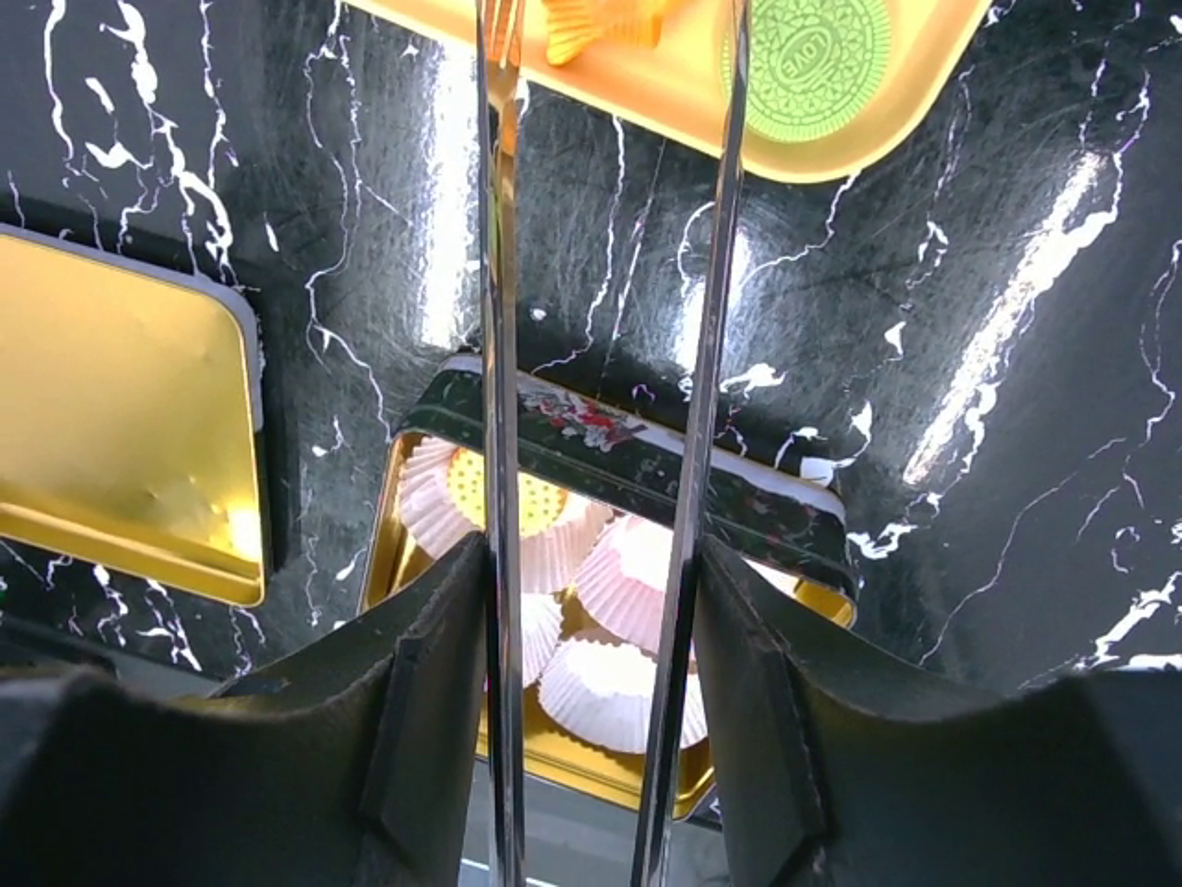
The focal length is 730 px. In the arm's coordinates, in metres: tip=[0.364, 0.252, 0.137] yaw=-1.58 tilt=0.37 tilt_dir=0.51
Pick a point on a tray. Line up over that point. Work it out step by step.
Tray: pixel (130, 359)
Going straight down, the gripper lands at: (661, 319)
Error right in the image ≈ -0.225 m
Error up in the image ≈ -0.030 m
Image right, in the arm's axes = (cos(yaw), sin(yaw)) = (cos(-1.58), sin(-1.58)) = (-0.009, -1.000)
Image up, in the arm's axes = (-sin(yaw), cos(yaw)) = (1.000, -0.009)
Move = error right × image right + error up × image up = -0.225 × (-0.009, -1.000) + (-0.030) × (1.000, -0.009) = (-0.028, 0.225) m
Goal = tip + move = (0.364, 0.252) + (-0.028, 0.225) = (0.336, 0.477) m
Distance to move = √((-0.028)² + 0.225²) = 0.227 m
Lined up before the move (within 0.02 m)? 0.227 ≥ 0.02, so no
